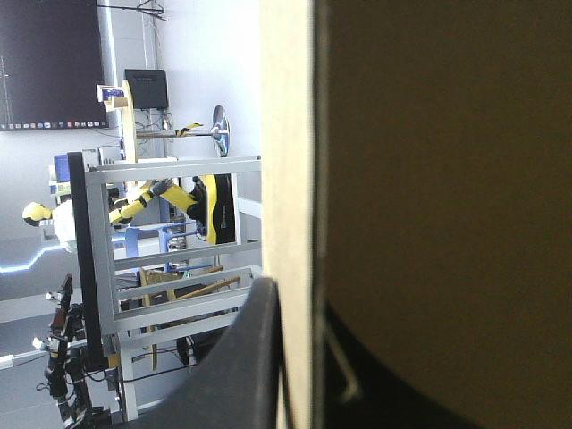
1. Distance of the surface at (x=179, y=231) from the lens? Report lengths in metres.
4.142 metres.
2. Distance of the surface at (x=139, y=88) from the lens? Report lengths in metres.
4.927 metres.
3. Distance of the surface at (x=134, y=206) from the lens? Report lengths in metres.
3.092 metres.
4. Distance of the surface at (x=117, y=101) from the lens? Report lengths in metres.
3.656 metres.
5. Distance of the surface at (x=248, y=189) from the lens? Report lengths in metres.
3.132 metres.
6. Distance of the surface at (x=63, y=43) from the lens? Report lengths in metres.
4.645 metres.
